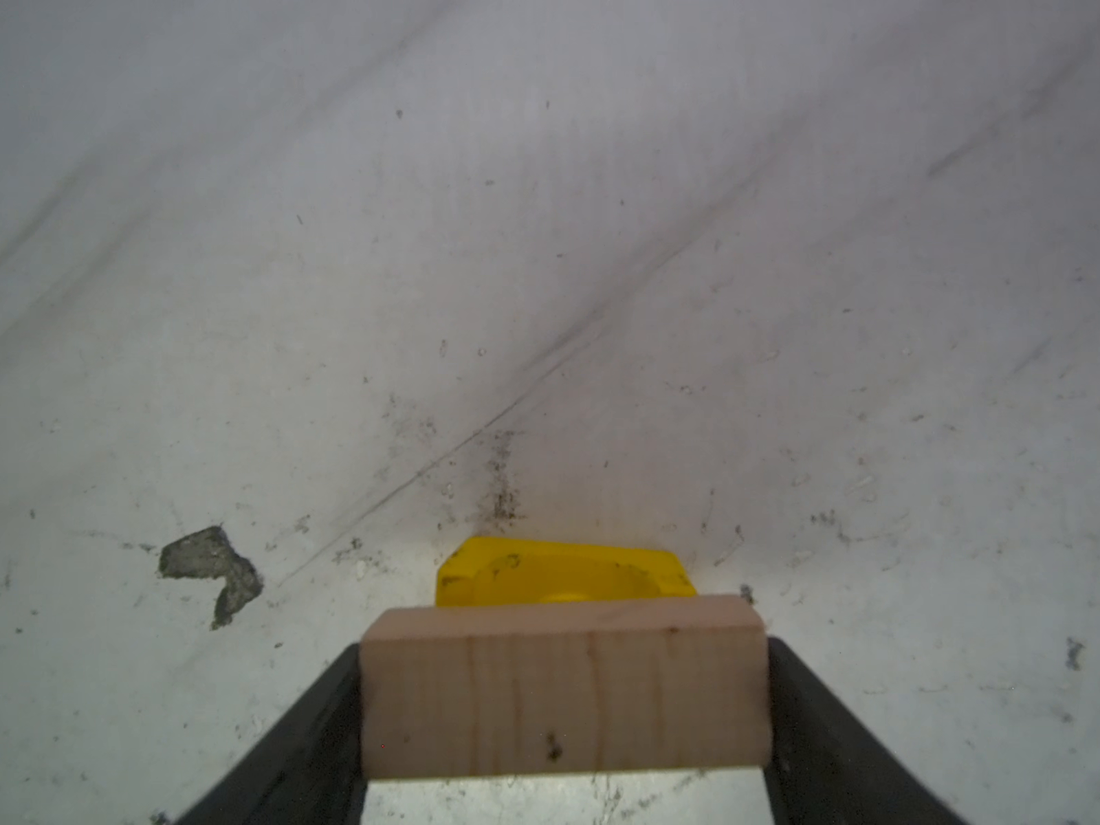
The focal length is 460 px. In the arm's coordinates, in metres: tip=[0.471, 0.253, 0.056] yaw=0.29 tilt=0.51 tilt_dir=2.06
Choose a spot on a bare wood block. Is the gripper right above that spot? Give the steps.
Bare wood block: pixel (575, 685)
Going straight down, the gripper lands at: (555, 664)
Gap right in the picture ≈ 0.005 m
Gap up in the picture ≈ 0.005 m, ignoring height (the point only appears below the landing spot because of the viewpoint)
Picture right, in the arm's axes = (cos(yaw), sin(yaw)) = (cos(0.29), sin(0.29)) = (0.958, 0.286)
Picture up, in the arm's axes = (-sin(yaw), cos(yaw)) = (-0.286, 0.958)
Move = gap right · picture right + gap up · picture up = 0.005 · (0.958, 0.286) + 0.005 · (-0.286, 0.958) = (0.003, 0.006) m
Goal = tip + move = (0.471, 0.253) + (0.003, 0.006) = (0.474, 0.259) m
Distance to move = √(0.003² + 0.006²) = 0.007 m
Lined up (within 0.02 m)? 0.007 < 0.02, so yes
